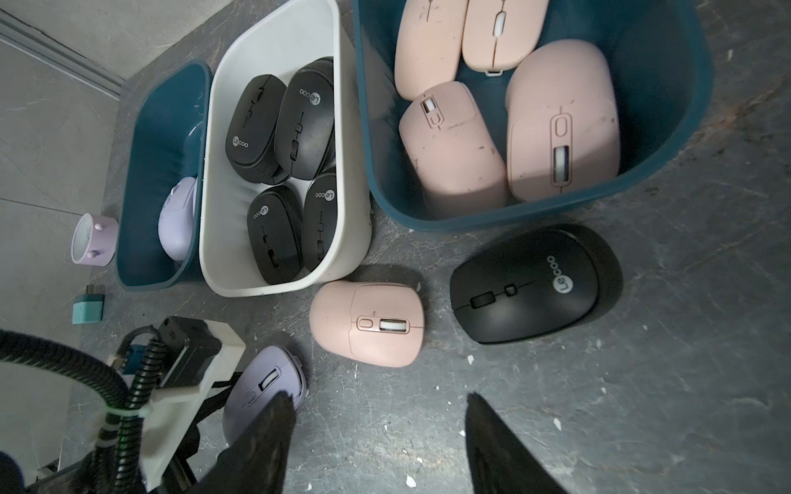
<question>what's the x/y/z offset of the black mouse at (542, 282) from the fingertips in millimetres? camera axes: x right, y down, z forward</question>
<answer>(93, -32, 65)</answer>
